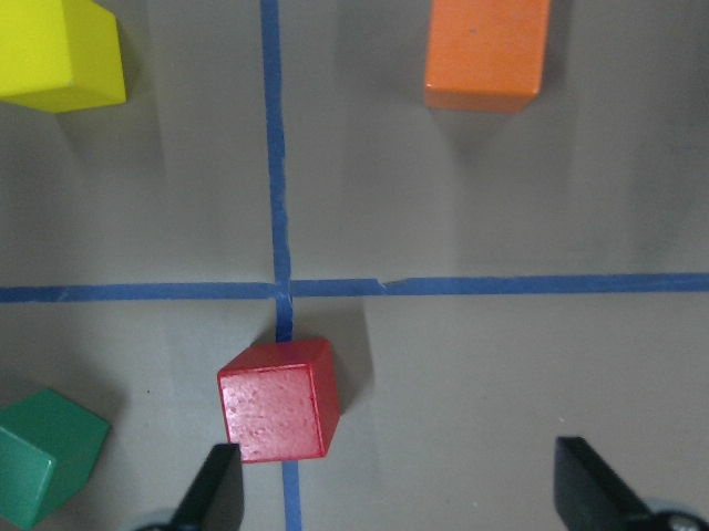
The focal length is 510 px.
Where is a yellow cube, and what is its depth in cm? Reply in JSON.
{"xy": [60, 50], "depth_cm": 24.5}
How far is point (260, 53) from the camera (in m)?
0.281
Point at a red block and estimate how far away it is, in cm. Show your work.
Position in the image: (277, 387)
Edges: (272, 344), (286, 459)
Size in the image = sqrt((286 - 272)^2 + (459 - 344)^2) = 116 px
True size: about 6.1 cm
Distance = focal length * true size / size in the image = 510 * 6.1 / 116 = 26.8 cm
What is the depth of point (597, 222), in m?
0.269
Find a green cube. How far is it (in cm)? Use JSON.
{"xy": [52, 437], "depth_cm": 28.4}
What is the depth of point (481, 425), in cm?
28.9
